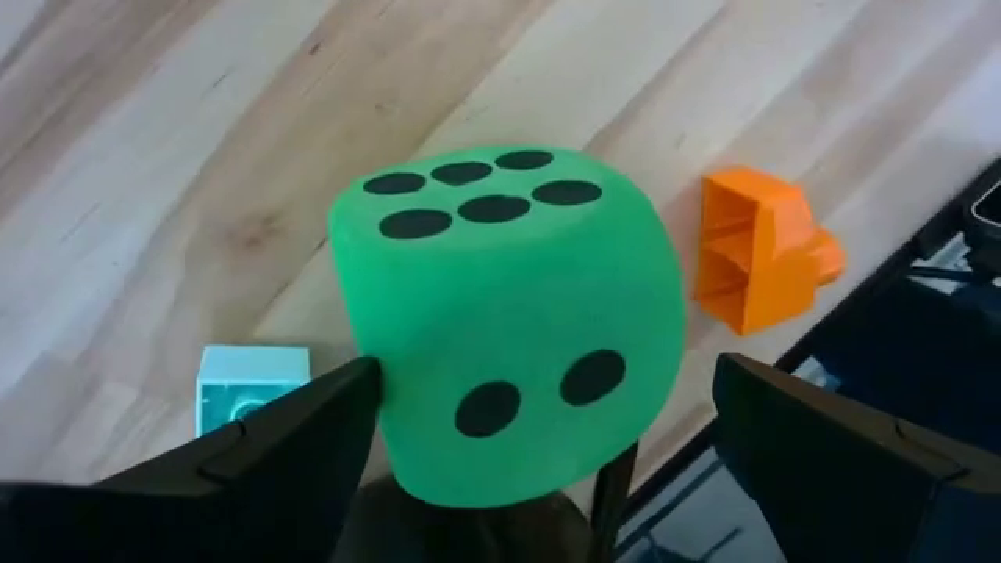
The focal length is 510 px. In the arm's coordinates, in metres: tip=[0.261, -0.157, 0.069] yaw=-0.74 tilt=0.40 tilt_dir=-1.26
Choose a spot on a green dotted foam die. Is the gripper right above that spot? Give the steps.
Green dotted foam die: at (505, 258)
Going straight down, the gripper lands at: (544, 363)
Gap right in the image: about -0.007 m
Gap up in the image: about 0.025 m
Image right, in the arm's axes = (cos(yaw), sin(yaw)) = (cos(-0.74), sin(-0.74)) = (0.738, -0.674)
Image up, in the arm's axes = (-sin(yaw), cos(yaw)) = (0.674, 0.738)
Move = gap right * image right + gap up * image up = -0.007 * (0.738, -0.674) + 0.025 * (0.674, 0.738) = (0.012, 0.023) m
New position = tip + move = (0.261, -0.157) + (0.012, 0.023) = (0.273, -0.134) m
Length of the move = sqrt(0.012^2 + 0.023^2) = 0.026 m
Lined up (within 0.02 m)? 0.026 >= 0.02, so no
